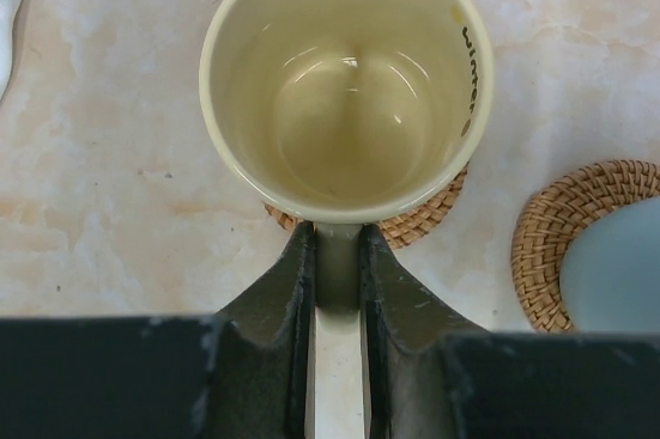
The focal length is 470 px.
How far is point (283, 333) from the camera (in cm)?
6.7
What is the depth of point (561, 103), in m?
0.223
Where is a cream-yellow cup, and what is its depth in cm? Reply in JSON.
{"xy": [347, 73], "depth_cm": 16.2}
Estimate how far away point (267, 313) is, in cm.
8.0
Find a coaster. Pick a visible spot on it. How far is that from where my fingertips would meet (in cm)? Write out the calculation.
Where the fingertips would meet: at (342, 236), depth ~ 14.9 cm
Coaster: at (600, 188), depth ~ 21.4 cm
Forward = object depth - fingertip depth = 21.4 - 14.9 = 6.5 cm
Right of the fingertips ~ 12.0 cm
Down from the fingertips ~ -1.4 cm
Total distance = sqrt(forward**2 + right**2 + down**2) = sqrt(6.5**2 + 12.0**2 + (-1.4)**2) = 13.7 cm
